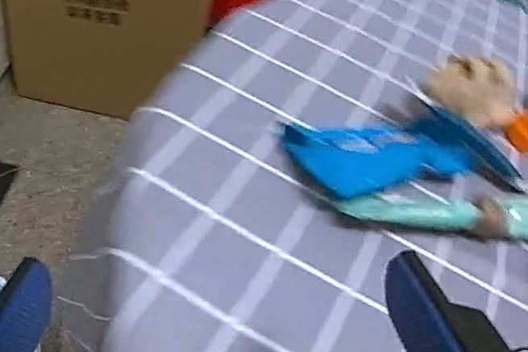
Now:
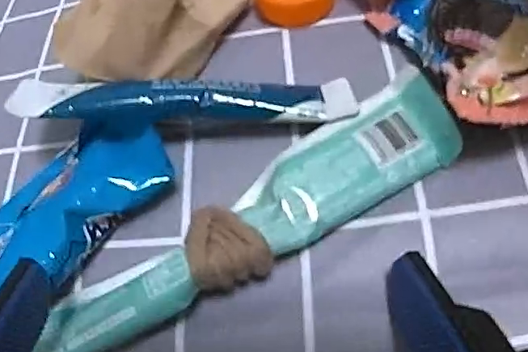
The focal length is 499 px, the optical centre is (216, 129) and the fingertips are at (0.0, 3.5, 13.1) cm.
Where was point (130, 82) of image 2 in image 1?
[463, 120]
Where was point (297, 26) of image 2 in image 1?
[519, 149]
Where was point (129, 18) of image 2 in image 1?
[476, 93]
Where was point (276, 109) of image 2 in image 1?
[510, 176]
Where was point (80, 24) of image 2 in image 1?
[454, 77]
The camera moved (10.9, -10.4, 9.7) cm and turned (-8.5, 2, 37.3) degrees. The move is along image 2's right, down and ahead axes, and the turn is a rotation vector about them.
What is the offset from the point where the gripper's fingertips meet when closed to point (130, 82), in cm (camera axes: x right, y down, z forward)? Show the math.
Match in image 1: (463, 120)
Lens distortion: too large to triangulate
Depth by eye: about 14.8 cm
Right of the camera = (x - centre x) * depth / focal length = (130 - 216) * 14.8 / 499 = -2.6 cm
Down from the camera = (y - centre y) * depth / focal length = (82 - 129) * 14.8 / 499 = -1.4 cm
From the fingertips = (right, down, depth) - fingertips = (-2.6, -1.4, 14.8) - (0.0, 3.5, 13.1) = (-2.6, -4.9, 1.7) cm
Between the fingers? no
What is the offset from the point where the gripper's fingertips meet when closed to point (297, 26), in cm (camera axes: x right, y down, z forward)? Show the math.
Match in image 1: (519, 149)
Lens distortion: too large to triangulate
Depth by eye: about 17.2 cm
Right of the camera: about 2.9 cm
Down from the camera: about -3.7 cm
From the fingertips = (right, down, depth) - fingertips = (2.9, -3.7, 17.2) - (0.0, 3.5, 13.1) = (2.9, -7.2, 4.1) cm
Between the fingers? no
